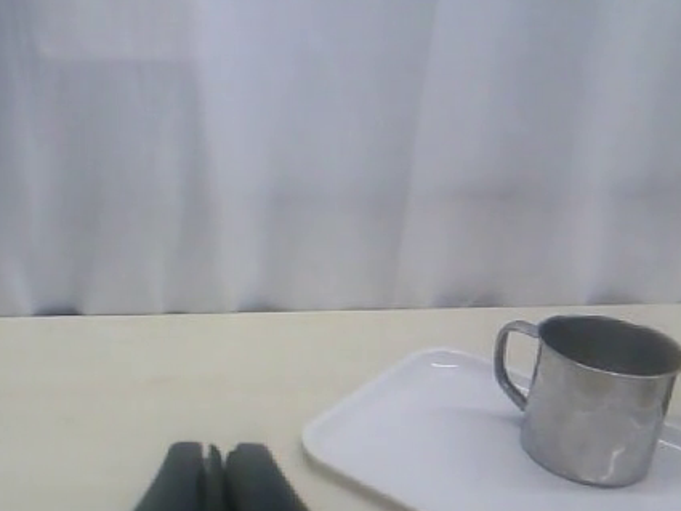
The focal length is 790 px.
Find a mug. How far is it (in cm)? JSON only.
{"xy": [595, 406], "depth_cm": 46.4}
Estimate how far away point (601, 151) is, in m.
0.67
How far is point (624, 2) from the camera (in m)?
0.62
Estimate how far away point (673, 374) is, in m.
0.46
